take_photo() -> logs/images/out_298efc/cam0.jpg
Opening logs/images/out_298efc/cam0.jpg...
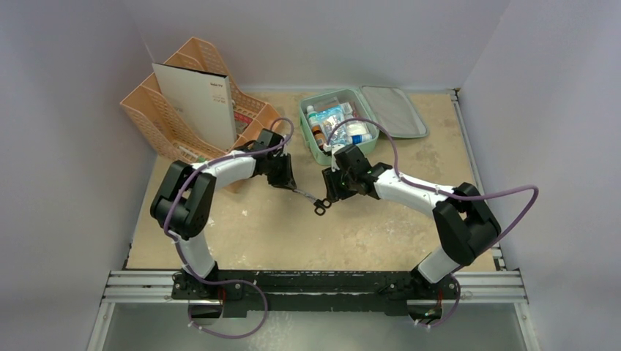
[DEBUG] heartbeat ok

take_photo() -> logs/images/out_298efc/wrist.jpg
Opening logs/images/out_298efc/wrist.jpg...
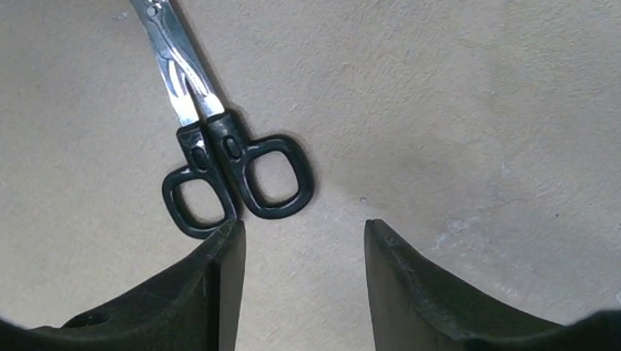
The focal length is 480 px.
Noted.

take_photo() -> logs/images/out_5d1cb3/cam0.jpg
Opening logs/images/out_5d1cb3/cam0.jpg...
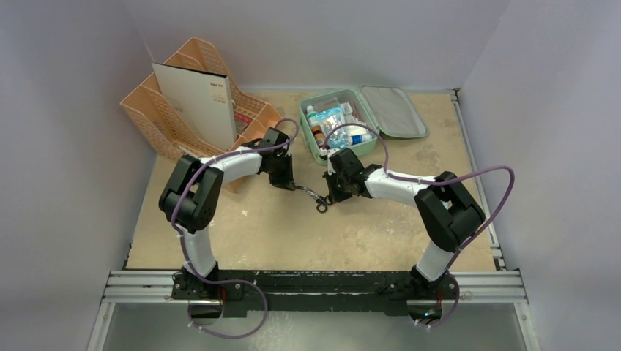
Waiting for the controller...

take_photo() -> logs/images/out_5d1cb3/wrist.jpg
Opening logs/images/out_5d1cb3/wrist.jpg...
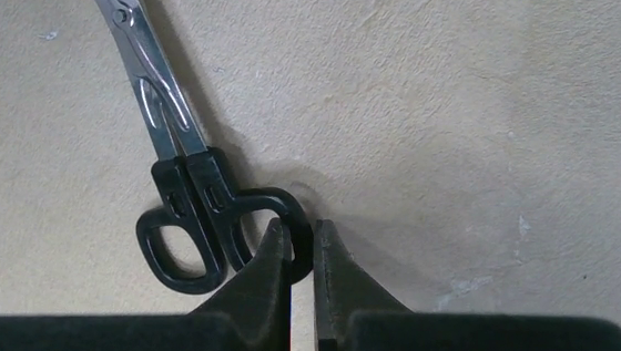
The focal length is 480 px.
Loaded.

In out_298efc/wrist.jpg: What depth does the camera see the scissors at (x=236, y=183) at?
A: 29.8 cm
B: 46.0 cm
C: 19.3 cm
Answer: C
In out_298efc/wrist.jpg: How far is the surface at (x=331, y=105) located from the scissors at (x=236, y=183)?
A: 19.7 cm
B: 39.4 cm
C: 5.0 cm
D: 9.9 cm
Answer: C
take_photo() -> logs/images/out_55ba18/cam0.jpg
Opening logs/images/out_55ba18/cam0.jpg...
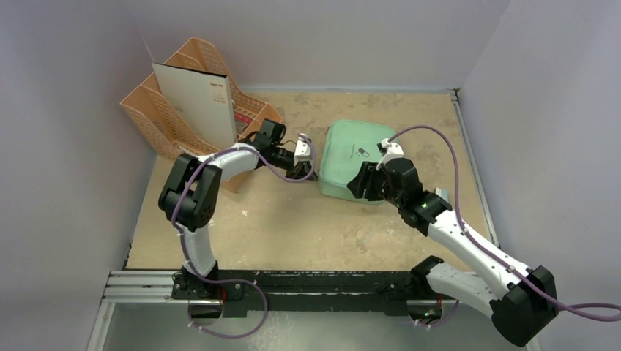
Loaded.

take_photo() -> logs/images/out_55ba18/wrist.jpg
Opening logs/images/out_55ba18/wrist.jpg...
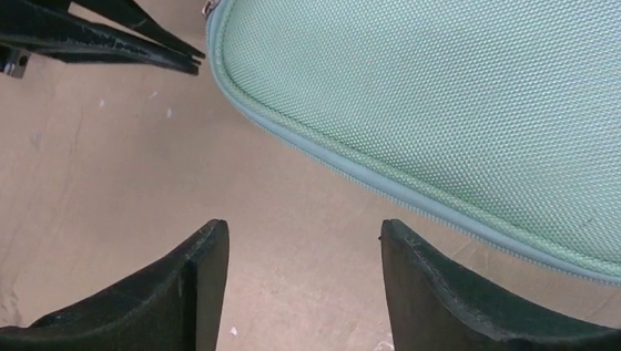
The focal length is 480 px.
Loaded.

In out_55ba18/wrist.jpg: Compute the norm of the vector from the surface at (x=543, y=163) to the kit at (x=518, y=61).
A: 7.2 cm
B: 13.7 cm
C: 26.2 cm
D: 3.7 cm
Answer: D
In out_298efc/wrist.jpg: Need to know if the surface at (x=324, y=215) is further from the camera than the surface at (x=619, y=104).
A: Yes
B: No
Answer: A
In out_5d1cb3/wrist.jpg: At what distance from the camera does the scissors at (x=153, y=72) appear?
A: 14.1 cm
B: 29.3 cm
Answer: A
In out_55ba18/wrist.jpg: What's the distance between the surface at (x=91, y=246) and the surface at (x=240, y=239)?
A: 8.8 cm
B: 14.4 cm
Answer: B
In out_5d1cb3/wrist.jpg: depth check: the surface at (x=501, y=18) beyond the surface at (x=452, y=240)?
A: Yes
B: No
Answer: B
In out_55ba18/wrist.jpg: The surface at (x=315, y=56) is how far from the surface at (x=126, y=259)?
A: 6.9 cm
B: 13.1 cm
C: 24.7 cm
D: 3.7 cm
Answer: C
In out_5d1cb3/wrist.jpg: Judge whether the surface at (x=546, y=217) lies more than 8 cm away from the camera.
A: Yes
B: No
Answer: A
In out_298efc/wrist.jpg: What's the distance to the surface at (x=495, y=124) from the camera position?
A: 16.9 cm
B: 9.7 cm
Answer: A
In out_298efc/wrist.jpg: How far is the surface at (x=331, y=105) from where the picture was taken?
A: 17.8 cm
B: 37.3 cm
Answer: A
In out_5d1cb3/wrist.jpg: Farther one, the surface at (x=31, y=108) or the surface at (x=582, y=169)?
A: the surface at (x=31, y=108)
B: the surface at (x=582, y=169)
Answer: A
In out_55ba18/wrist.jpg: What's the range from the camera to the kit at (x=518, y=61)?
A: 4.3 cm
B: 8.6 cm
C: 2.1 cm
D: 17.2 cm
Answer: D
